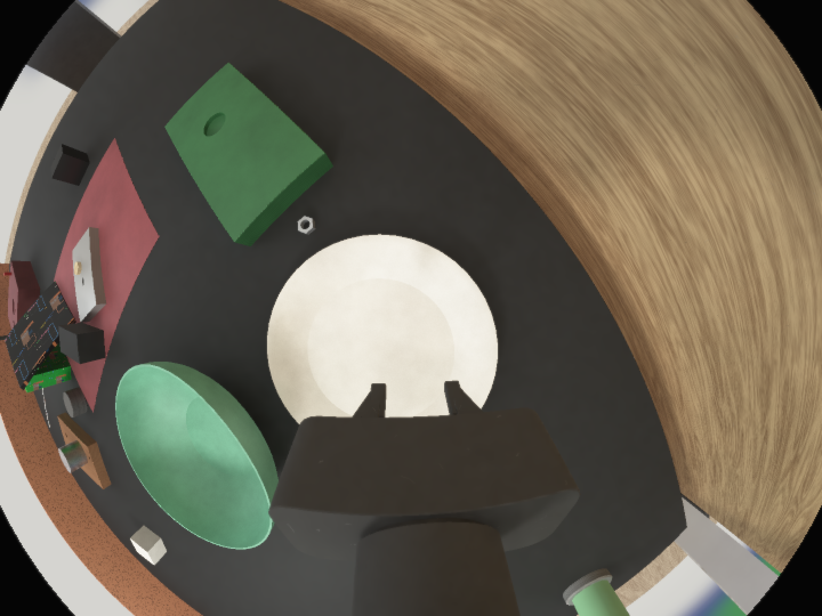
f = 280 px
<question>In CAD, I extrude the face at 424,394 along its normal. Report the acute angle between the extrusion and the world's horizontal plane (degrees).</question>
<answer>Around 90 deg.</answer>
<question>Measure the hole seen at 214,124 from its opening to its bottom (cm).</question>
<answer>Around 0.6cm.</answer>
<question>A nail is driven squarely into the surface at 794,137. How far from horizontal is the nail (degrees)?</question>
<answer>Around 0 deg.</answer>
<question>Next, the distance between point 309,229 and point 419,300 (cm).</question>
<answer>Around 10.4cm.</answer>
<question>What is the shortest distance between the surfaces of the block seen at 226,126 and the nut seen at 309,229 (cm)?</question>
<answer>Around 2.0cm.</answer>
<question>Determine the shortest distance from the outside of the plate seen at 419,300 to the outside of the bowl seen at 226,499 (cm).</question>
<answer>Around 3.0cm.</answer>
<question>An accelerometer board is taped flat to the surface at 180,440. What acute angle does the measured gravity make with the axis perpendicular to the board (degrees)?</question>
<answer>Around 34 deg.</answer>
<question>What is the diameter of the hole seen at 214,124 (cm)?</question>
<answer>Around 2.7cm.</answer>
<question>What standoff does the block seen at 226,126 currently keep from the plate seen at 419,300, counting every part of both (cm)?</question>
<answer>Around 5.3cm.</answer>
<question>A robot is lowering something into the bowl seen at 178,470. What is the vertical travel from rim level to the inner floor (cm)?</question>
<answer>Around 6.9cm.</answer>
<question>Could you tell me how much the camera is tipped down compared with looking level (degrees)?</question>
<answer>Around 87 deg.</answer>
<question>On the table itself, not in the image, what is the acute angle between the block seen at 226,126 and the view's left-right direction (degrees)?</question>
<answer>Around 48 deg.</answer>
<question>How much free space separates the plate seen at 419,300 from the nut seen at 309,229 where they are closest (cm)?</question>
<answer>Around 2.4cm.</answer>
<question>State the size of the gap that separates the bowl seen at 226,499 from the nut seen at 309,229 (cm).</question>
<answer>Around 14.0cm.</answer>
